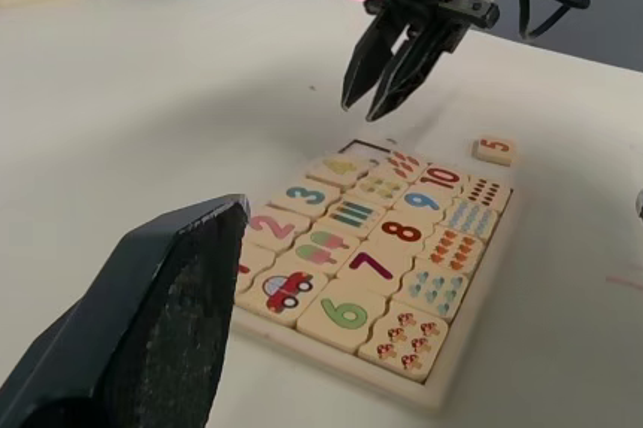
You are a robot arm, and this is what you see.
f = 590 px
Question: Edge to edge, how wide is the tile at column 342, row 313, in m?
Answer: Around 0.026 m across.

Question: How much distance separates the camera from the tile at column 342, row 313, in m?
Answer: The depth is 0.245 m.

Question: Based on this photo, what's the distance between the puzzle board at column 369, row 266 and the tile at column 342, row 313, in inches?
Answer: Roughly 1.4 in.

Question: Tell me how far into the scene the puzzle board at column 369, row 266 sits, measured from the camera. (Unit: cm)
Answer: Depth: 27.6 cm.

